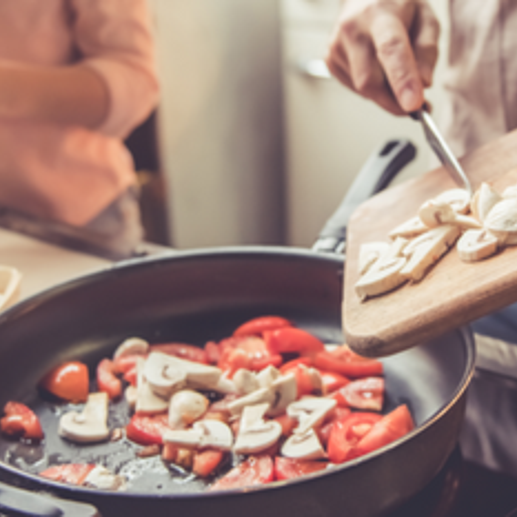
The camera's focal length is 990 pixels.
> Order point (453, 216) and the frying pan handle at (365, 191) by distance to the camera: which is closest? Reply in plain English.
From the camera's viewpoint, the closer of point (453, 216) and the frying pan handle at (365, 191) is point (453, 216).
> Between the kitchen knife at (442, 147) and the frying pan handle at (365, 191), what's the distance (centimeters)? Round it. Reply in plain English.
The actual distance between the kitchen knife at (442, 147) and the frying pan handle at (365, 191) is close to 9 centimeters.
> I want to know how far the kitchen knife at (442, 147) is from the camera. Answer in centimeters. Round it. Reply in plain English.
Along the camera's viewing axis, the kitchen knife at (442, 147) is 60 centimeters out.
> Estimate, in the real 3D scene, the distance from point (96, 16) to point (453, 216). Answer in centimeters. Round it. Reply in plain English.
From point (96, 16) to point (453, 216) it is 59 centimeters.
